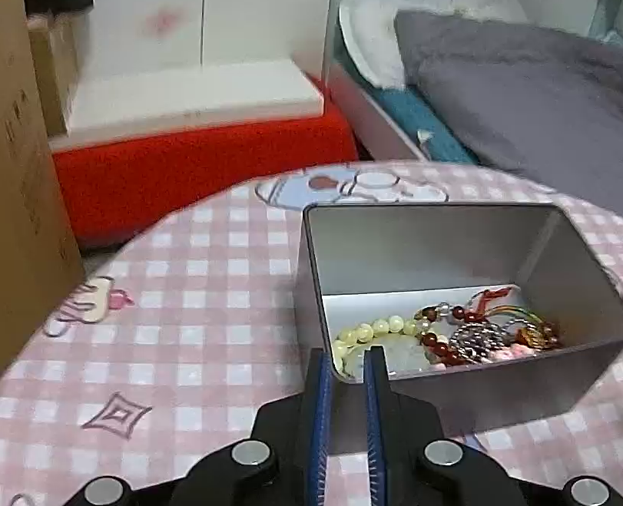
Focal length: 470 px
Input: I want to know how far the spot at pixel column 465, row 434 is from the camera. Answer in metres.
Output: 0.207m
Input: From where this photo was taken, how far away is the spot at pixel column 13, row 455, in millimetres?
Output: 174mm
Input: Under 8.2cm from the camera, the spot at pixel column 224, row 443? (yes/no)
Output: no
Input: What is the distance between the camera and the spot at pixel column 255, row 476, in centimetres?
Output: 7.6cm
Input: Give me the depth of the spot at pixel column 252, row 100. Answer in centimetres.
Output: 111.5cm
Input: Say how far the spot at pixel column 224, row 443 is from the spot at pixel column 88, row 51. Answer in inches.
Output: 50.1in
